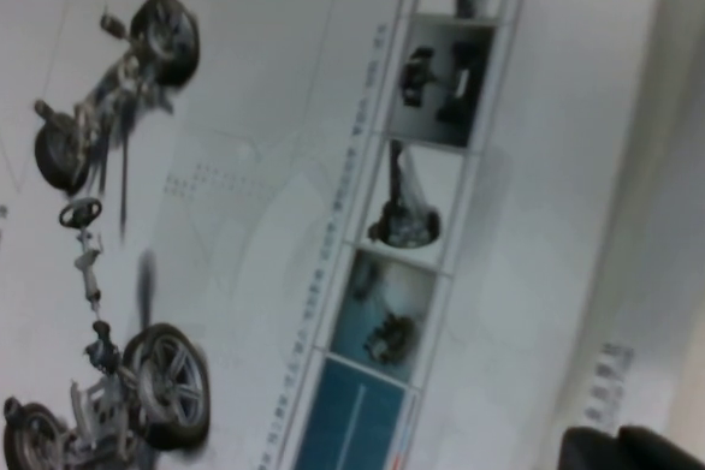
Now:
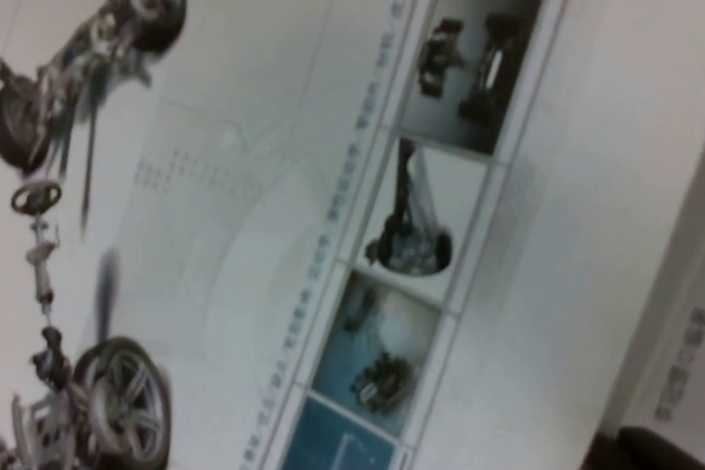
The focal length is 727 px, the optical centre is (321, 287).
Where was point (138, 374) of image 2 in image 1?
[179, 354]
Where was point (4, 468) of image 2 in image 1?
[67, 445]
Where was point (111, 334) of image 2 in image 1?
[152, 322]
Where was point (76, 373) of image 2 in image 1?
[124, 358]
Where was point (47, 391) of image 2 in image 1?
[100, 376]
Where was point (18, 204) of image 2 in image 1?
[65, 220]
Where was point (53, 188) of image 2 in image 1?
[94, 204]
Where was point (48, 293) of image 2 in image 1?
[96, 293]
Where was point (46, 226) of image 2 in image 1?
[90, 236]
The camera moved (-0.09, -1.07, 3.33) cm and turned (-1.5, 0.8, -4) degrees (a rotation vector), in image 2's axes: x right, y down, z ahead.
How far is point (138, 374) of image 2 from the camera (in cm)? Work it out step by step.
Match in image 1: (179, 354)
Lens distortion: small
Corrected for the turn = (179, 354) rotated by (1.5, -0.8, 4) degrees = (165, 325)
Shift in y = 325 - 374 = -49 px
Pixels from centre = 325 - 287 = 38 px
Depth = (focal length * move down - pixels from centre * move ahead) / shift = (727 * (-1.07) - 38 * 3.33) / (-49) = (-777.89 - 126.54) / (-49) = -904.43 / (-49) = 18.5 cm
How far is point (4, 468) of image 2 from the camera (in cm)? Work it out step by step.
Match in image 1: (67, 445)
Lens distortion: small
Corrected for the turn = (67, 445) rotated by (1.5, -0.8, 4) degrees = (47, 408)
Shift in y = 408 - 468 = -60 px
Pixels from centre = 408 - 287 = 121 px
Depth = (focal length * move down - pixels from centre * move ahead) / shift = (727 * (-1.07) - 121 * 3.33) / (-60) = (-777.89 - 402.93) / (-60) = -1180.82 / (-60) = 19.7 cm
